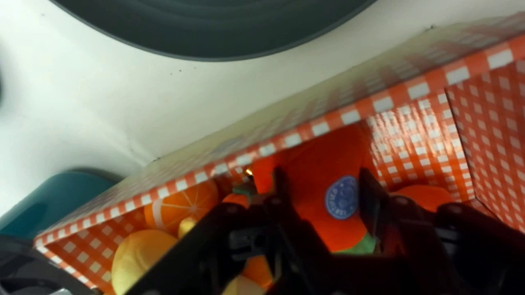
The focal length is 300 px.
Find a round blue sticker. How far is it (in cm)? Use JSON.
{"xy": [341, 198], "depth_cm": 15.1}
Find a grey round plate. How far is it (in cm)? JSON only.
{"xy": [217, 34], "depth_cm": 16.9}
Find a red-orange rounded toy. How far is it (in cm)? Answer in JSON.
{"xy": [309, 203], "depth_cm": 14.9}
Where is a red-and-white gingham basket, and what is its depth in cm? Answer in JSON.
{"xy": [293, 140], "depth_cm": 10.8}
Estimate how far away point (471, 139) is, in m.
0.177
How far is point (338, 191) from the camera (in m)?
0.151
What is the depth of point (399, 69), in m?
0.113
